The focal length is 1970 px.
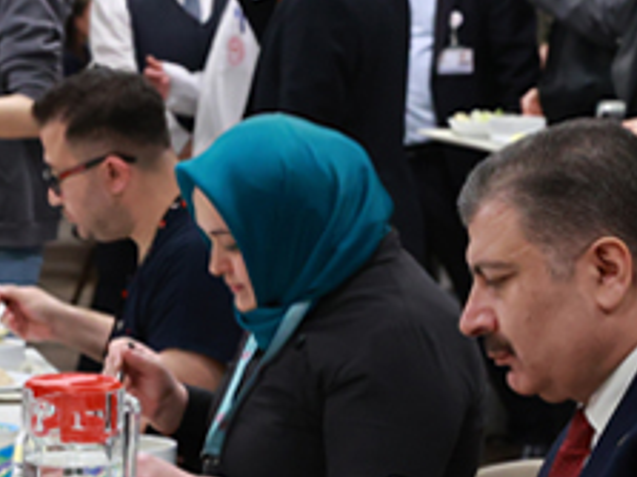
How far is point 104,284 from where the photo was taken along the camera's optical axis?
6.29 metres

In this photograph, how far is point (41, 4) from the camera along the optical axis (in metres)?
5.05

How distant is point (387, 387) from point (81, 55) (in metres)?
6.39

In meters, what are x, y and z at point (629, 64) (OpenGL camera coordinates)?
(0.90, 0.51, -5.98)

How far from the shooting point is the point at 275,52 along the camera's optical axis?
508 centimetres

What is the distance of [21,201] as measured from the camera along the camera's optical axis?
509cm

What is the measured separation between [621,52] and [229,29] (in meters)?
1.18

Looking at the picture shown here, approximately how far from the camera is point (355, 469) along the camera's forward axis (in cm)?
307

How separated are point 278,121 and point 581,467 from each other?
1.00m

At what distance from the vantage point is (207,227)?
11.0ft

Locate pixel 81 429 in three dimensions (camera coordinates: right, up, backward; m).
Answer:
(-0.32, -0.26, -2.68)

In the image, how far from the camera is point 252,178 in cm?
326

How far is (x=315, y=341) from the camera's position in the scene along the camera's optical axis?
10.5 ft

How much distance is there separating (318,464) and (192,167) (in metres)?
0.57

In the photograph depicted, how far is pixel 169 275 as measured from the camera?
3.88m

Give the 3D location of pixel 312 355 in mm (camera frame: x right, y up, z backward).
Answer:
(-10, -188, -3184)

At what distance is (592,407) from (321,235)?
2.57 feet

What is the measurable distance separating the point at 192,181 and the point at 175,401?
0.48 metres
